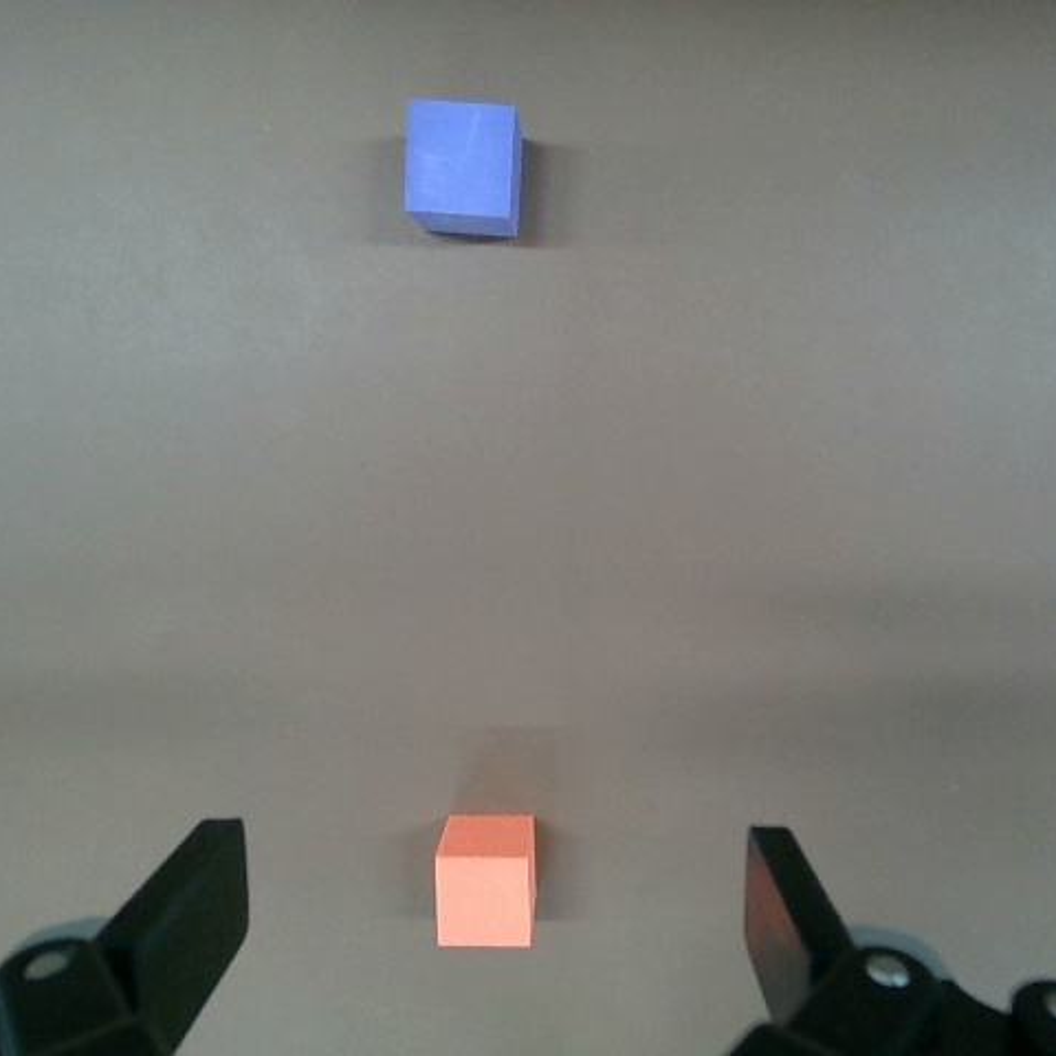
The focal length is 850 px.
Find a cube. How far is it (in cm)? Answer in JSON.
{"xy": [489, 848], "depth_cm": 56.0}
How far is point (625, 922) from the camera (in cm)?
61.0
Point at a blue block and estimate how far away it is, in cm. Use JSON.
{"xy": [463, 144], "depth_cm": 47.4}
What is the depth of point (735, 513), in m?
0.560
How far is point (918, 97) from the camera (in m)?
0.516
